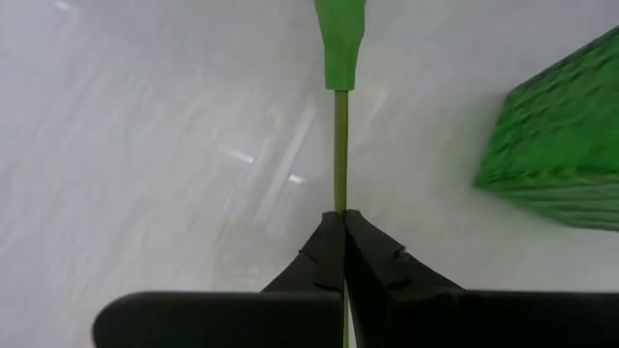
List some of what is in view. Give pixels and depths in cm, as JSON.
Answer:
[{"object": "green vase", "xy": [560, 145], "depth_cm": 10.0}]

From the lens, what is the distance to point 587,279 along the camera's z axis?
14.3 centimetres

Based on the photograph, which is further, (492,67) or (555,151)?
(492,67)

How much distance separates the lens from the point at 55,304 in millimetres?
151

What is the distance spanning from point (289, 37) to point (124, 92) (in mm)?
89

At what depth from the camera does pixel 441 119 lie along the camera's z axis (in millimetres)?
152

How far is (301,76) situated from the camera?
0.512 ft

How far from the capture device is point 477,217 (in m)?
0.147

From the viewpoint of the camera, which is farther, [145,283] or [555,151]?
[145,283]

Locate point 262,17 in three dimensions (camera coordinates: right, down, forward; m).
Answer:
(-0.025, -0.081, 0.160)

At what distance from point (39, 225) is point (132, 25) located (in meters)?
0.112

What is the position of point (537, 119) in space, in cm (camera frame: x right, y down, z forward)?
(8.6, -2.2, 11.8)

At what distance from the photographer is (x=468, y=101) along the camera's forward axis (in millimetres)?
152

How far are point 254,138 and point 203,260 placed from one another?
0.064 m

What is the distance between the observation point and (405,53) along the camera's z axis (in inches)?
6.11

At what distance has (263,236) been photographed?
150 mm

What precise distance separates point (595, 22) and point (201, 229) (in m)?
0.218

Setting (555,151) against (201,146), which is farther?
(201,146)
